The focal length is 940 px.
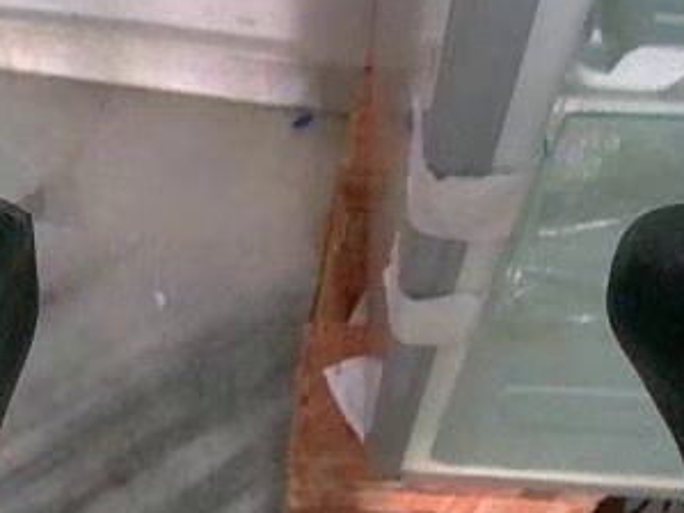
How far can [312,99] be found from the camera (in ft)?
2.976

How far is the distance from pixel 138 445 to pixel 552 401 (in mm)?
373

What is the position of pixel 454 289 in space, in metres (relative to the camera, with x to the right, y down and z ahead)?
(0.037, 0.011, 0.319)

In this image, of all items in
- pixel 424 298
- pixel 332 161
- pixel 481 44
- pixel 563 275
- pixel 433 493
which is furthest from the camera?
pixel 332 161

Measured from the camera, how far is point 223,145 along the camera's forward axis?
890 millimetres

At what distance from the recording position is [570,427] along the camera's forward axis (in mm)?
524

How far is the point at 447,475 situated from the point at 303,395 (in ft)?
0.407

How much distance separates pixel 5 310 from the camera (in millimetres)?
92

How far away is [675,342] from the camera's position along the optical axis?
0.309 ft

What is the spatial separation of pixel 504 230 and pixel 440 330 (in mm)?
67

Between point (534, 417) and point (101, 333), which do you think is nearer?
point (534, 417)

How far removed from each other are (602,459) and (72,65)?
641 millimetres

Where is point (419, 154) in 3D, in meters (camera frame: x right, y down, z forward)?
(0.021, -0.029, 0.262)

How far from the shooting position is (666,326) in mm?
95

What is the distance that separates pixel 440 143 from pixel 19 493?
0.609 m

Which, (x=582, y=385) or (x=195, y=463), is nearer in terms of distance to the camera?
(x=582, y=385)

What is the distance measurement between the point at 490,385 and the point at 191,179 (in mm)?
434

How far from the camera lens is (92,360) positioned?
2.602 ft

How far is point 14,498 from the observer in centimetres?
74.0

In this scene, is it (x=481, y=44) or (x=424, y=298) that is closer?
(x=481, y=44)

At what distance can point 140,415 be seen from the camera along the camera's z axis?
2.541 feet

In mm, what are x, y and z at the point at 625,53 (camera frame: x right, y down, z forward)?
(103, -74, 342)

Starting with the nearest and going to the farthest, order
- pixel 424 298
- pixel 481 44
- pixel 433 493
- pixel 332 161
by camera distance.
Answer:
pixel 481 44, pixel 424 298, pixel 433 493, pixel 332 161
